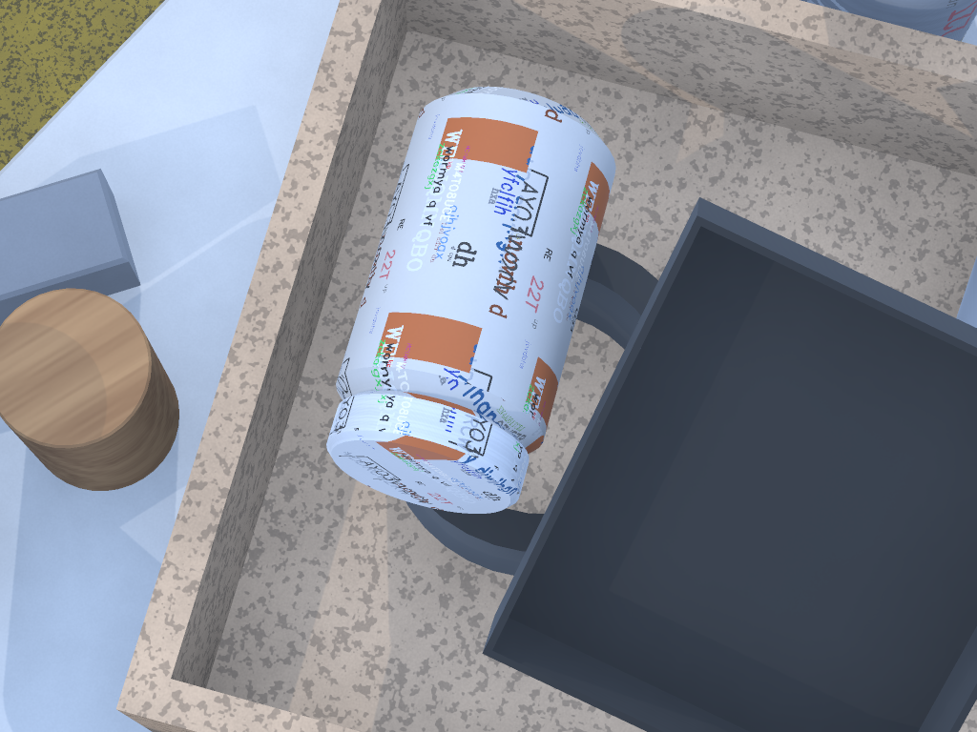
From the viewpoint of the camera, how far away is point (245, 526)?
0.676m

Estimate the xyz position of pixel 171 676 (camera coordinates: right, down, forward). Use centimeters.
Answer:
(-8.9, 8.7, 61.3)

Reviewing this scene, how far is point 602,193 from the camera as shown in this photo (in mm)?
633

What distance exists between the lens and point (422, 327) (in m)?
0.596

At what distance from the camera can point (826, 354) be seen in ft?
2.039

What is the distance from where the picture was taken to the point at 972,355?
2.024 feet

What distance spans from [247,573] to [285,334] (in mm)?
87

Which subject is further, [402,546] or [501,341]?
[402,546]

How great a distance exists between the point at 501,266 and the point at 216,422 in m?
0.098

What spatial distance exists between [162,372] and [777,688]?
0.210m

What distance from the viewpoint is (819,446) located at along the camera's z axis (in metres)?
0.628

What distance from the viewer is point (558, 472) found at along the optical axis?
2.305ft

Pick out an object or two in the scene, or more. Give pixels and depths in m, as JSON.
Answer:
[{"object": "cylinder", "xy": [86, 389], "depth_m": 0.643}]

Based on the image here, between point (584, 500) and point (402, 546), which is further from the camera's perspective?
point (402, 546)

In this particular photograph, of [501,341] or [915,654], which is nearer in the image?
[501,341]

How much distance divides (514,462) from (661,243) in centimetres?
14.8

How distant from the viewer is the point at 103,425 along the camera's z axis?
64.0 centimetres

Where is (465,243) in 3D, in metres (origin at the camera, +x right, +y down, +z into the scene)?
(-0.006, -0.034, 0.604)
